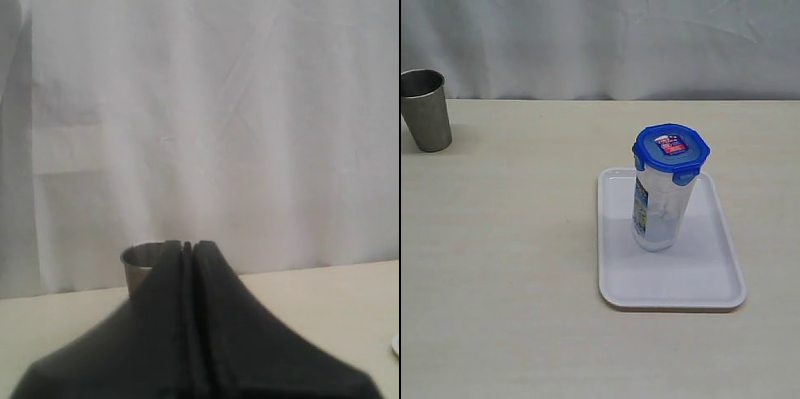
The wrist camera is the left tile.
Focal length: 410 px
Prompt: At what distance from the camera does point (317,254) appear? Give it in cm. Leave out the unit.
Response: 78.1

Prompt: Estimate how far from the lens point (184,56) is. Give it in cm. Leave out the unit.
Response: 63.5

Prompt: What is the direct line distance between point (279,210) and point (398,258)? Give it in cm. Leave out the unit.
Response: 26.9

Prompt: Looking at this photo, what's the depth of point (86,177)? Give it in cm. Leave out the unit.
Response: 65.8

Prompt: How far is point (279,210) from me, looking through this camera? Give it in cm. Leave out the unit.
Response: 74.5

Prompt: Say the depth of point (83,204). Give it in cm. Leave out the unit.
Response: 67.0

